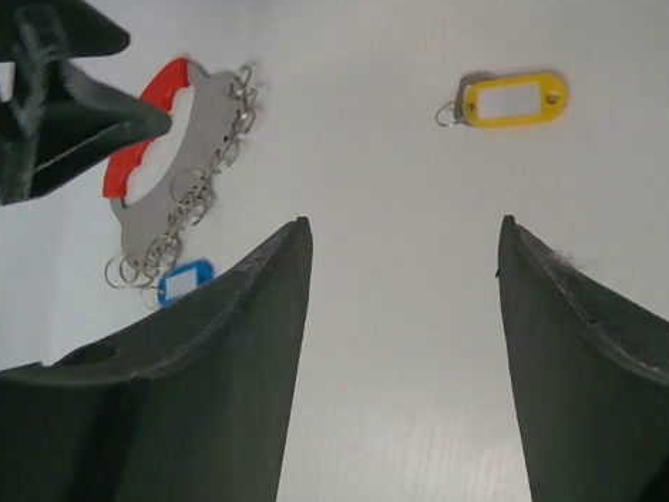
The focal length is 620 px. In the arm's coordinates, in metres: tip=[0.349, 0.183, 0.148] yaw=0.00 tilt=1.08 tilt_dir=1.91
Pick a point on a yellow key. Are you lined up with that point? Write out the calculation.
Yellow key: pixel (513, 98)
Spot straight below the gripper: (573, 229)
Offset right in the picture: about -0.025 m
Offset up in the picture: about 0.060 m
Picture right, in the arm's axes = (cos(yaw), sin(yaw)) = (cos(0.00), sin(0.00)) = (1.000, 0.000)
Picture up, in the arm's axes = (-sin(yaw), cos(yaw)) = (0.000, 1.000)
Move = offset right * picture right + offset up * picture up = -0.025 * (1.000, 0.000) + 0.060 * (0.000, 1.000) = (-0.025, 0.060) m
Target = tip + move = (0.349, 0.183) + (-0.025, 0.060) = (0.324, 0.243) m
Length of the move = sqrt((-0.025)^2 + 0.060^2) = 0.065 m
Lined up (within 0.02 m)? 0.065 >= 0.02, so no
